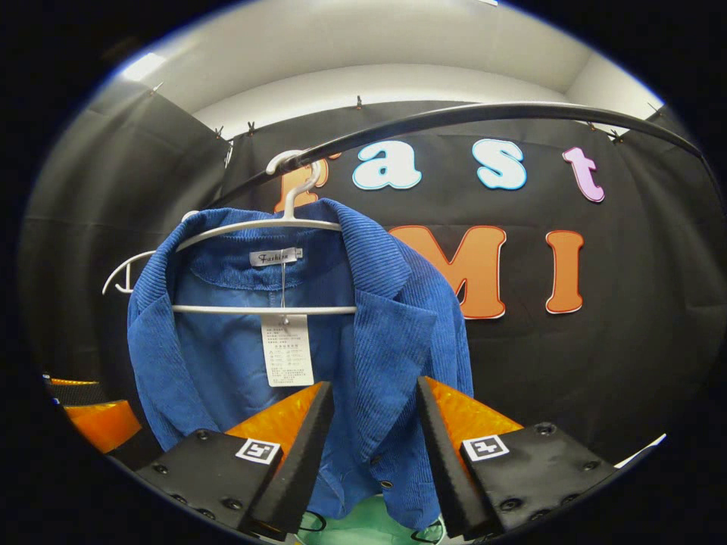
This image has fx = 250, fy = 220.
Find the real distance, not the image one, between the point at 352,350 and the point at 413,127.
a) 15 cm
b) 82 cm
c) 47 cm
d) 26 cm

d

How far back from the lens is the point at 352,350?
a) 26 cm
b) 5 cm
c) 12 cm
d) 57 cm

a

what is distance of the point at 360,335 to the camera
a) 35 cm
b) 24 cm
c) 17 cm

b

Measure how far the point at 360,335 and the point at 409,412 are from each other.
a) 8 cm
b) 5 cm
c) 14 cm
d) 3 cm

c

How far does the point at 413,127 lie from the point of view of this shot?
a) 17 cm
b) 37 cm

a

